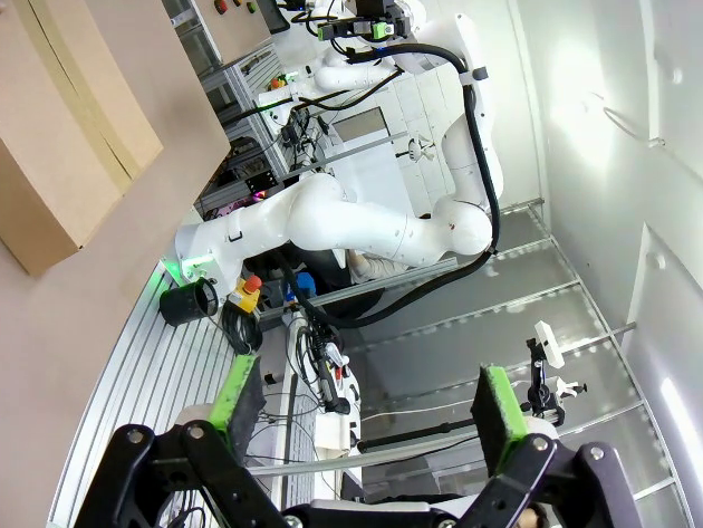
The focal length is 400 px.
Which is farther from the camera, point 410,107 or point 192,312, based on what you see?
point 410,107

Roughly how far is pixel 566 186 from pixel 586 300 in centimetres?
100.6

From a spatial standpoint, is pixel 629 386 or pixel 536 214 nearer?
pixel 629 386

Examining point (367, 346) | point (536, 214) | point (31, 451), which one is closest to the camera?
point (31, 451)

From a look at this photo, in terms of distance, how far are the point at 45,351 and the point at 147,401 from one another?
1.117 ft

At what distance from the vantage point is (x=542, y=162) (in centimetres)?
361.7

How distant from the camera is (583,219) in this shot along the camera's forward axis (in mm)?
3002

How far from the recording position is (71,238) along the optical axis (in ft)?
1.085

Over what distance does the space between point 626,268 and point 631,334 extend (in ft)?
1.703

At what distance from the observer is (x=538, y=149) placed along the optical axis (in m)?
3.599

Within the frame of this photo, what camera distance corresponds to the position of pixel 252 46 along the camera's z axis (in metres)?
1.906

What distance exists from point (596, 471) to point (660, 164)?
7.759 ft

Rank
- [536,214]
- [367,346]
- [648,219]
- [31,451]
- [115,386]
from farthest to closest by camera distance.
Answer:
[536,214]
[367,346]
[648,219]
[115,386]
[31,451]

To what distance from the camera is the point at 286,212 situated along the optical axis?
864 millimetres

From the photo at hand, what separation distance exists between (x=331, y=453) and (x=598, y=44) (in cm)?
258.2

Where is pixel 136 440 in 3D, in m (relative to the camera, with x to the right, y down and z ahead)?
(-0.057, 0.047, 0.090)

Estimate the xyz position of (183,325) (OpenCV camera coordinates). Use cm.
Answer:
(-37.8, 13.7, 85.1)

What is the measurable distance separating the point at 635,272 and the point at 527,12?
2.207m

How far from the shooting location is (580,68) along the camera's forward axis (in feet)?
7.287

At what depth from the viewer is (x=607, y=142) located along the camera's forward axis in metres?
2.232

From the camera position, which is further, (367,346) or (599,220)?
(367,346)

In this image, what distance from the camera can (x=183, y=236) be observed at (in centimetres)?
89.3

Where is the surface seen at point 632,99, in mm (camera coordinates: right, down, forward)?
(1594, -937, 1770)
